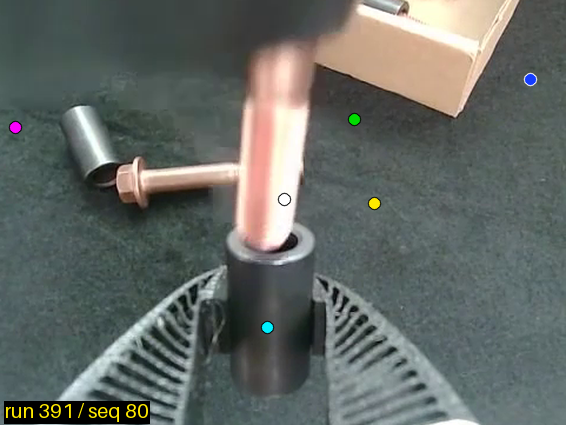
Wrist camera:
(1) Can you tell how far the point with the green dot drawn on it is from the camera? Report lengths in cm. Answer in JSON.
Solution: {"answer_cm": 23.6}
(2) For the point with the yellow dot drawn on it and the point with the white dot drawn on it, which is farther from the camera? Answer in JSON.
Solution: {"answer": "point with the yellow dot drawn on it"}
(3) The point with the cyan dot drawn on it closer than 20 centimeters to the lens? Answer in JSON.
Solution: {"answer": true}
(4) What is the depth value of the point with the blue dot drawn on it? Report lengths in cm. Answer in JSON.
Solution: {"answer_cm": 23.6}
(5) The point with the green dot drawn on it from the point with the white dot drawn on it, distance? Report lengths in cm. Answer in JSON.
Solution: {"answer_cm": 14.1}
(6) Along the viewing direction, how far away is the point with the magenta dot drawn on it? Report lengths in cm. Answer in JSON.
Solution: {"answer_cm": 25.2}
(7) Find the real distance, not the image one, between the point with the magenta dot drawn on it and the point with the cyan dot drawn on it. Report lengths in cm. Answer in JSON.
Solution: {"answer_cm": 19.2}
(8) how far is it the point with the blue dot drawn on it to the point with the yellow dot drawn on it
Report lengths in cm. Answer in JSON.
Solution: {"answer_cm": 9.5}
